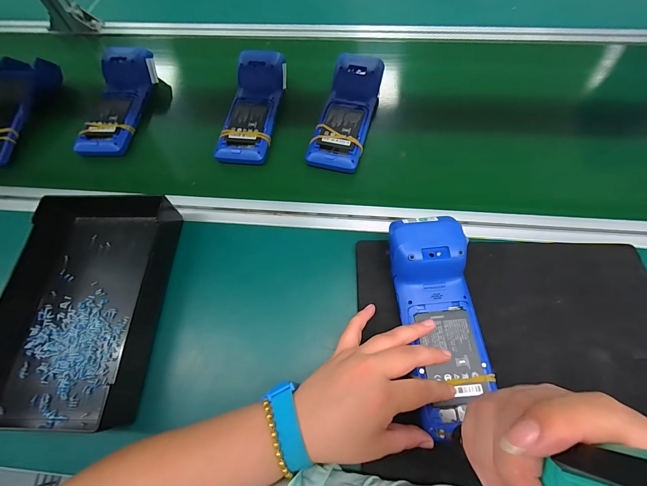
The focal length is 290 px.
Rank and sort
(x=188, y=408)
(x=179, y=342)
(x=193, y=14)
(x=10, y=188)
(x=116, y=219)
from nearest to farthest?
(x=188, y=408)
(x=179, y=342)
(x=116, y=219)
(x=10, y=188)
(x=193, y=14)

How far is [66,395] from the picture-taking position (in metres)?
0.311

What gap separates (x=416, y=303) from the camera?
1.061 ft

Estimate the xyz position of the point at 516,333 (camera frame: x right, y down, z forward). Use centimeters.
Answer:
(21.8, 10.1, 32.8)

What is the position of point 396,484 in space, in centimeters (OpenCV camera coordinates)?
(6.2, 20.5, 24.7)

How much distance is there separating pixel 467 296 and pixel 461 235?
0.221ft

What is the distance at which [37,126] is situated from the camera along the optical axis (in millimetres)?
515

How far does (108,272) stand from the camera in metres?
0.391

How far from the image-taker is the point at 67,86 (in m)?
0.561

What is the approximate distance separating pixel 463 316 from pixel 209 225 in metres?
0.349

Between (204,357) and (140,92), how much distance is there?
0.485 metres

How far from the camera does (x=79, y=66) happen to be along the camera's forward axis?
62.1cm

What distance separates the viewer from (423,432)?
274 millimetres

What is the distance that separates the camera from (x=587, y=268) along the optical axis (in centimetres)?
35.0

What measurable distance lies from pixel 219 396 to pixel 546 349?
0.361m

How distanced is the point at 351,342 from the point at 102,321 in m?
0.299

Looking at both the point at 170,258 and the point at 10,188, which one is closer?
the point at 170,258

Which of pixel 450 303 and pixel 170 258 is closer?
pixel 450 303

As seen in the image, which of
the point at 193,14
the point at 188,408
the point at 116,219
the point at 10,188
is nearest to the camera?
the point at 188,408

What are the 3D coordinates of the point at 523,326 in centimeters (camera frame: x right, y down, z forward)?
(22.8, 9.5, 33.1)

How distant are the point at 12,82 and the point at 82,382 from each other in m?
0.537

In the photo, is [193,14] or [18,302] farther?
[193,14]

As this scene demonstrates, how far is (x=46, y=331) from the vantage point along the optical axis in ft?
1.118
